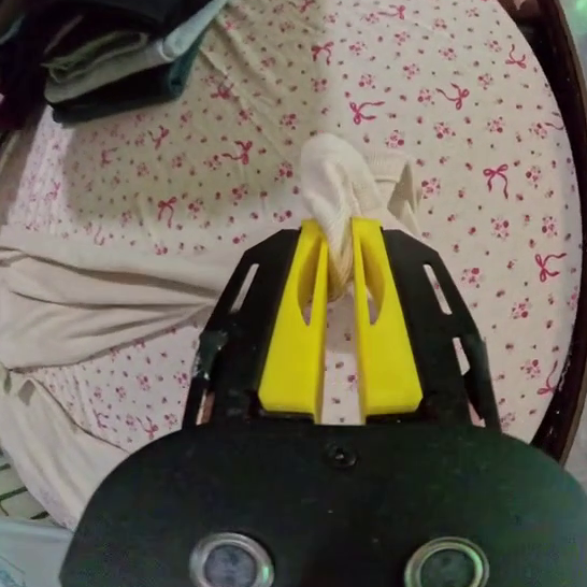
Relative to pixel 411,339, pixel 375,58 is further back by 12.5 centimeters.
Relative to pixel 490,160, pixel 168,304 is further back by 7.3 centimeters.
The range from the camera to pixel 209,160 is 24.5 centimeters.
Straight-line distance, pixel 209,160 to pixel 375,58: 17.4 centimeters.
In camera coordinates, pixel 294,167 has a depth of 22.5 centimeters.
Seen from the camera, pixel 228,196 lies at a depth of 24.0 centimeters.
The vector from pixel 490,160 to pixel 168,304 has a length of 28.8 centimeters.
